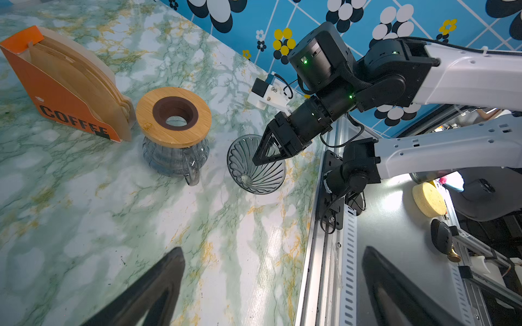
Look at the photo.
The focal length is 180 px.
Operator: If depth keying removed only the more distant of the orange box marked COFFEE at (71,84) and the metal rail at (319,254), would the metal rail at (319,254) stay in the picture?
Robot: No.
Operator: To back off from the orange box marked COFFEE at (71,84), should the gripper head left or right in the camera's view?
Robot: Right.
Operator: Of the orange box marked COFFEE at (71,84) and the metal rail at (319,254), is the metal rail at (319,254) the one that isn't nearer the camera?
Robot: Yes.
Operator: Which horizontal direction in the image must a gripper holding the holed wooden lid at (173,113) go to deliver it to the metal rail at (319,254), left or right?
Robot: Right.
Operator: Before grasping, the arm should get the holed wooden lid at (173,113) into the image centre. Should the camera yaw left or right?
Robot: Left.
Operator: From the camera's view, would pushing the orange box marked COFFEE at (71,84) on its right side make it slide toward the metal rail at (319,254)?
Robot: No.
